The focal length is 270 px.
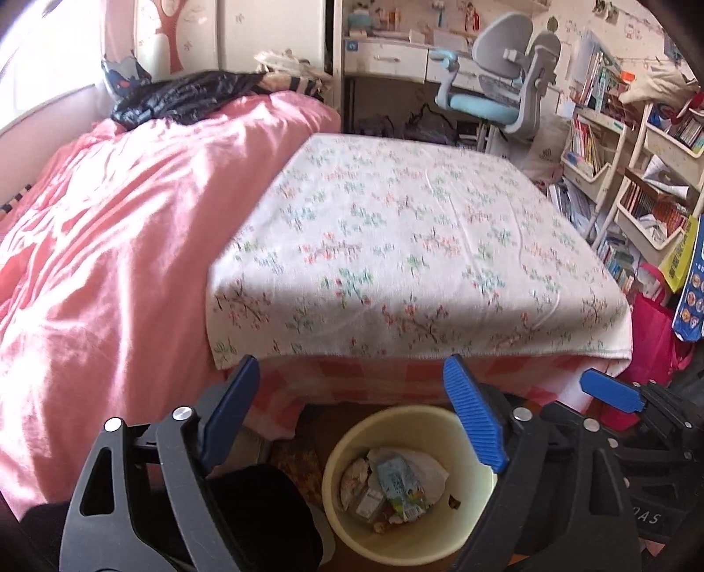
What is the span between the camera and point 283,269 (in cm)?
23.5

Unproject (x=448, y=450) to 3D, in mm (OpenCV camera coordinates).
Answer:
(151, 254, 343)

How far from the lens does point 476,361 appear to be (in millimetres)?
299

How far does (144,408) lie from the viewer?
144mm

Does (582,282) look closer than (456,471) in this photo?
Yes

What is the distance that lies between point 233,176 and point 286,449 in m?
0.46

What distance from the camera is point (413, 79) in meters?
1.05

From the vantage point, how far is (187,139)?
1.327ft

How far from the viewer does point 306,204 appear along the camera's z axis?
0.33 meters

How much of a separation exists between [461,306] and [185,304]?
0.804 feet

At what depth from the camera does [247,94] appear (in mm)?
658

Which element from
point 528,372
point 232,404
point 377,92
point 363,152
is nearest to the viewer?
point 232,404

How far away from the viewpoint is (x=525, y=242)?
296 mm

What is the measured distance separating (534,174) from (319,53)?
1167mm

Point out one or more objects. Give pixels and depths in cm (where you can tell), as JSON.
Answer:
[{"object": "black plastic bag", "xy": [185, 97], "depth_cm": 64.5}, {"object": "pink duvet", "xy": [110, 247]}, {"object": "pale yellow waste bin", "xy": [412, 484], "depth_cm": 36.8}, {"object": "floral blanket", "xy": [409, 247], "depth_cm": 27.1}]

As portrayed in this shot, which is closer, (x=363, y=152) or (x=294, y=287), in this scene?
(x=294, y=287)

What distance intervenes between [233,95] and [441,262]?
0.82 meters

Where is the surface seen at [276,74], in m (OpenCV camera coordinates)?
(-0.264, -0.753, 0.720)
